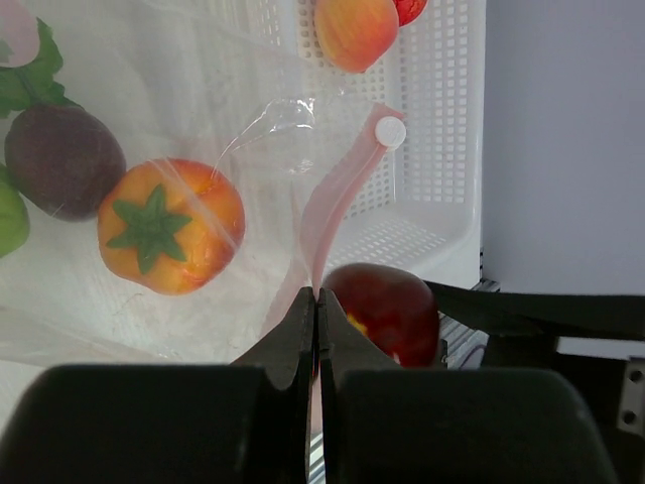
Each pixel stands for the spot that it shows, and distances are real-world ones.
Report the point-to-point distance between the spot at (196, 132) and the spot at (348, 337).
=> 294 millimetres
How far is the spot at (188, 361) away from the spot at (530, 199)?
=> 639 millimetres
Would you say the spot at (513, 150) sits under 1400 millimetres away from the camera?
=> yes
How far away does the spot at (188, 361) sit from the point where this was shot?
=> 374 millimetres
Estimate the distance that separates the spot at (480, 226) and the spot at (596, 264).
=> 211 millimetres
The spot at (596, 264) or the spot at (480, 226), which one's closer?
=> the spot at (596, 264)
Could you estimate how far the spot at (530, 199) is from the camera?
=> 712 millimetres
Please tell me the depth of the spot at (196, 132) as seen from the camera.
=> 337 millimetres
